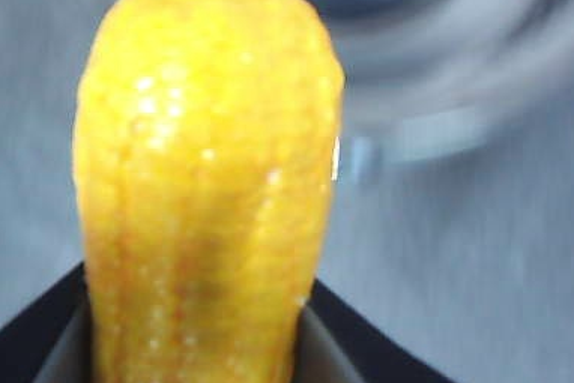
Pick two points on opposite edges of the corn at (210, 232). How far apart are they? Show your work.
Real span ≈ 3.7 cm
Edge pixels: (83, 232), (323, 232)
Span in pixels = 323 − 83 = 240 px
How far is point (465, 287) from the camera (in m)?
0.338
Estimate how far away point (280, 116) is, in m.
0.093
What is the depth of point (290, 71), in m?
0.094
